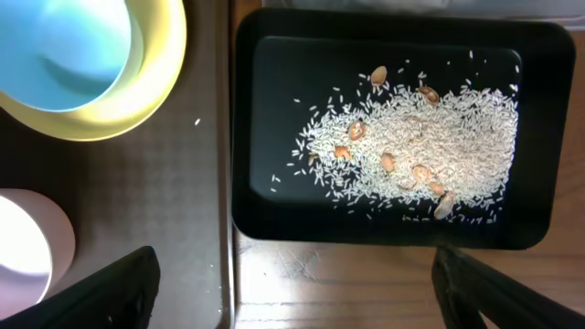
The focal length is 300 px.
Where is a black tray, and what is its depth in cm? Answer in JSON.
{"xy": [305, 50], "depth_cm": 27.1}
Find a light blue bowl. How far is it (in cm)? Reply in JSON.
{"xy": [66, 37], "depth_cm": 26.1}
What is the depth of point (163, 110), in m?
0.275
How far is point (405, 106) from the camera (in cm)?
27.7
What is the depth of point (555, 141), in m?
0.249
